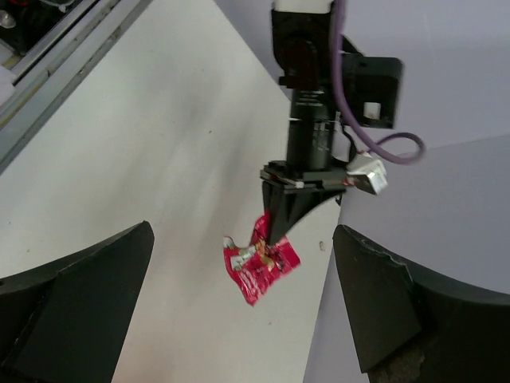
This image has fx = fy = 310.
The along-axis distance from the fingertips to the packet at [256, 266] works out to 0.092 m.
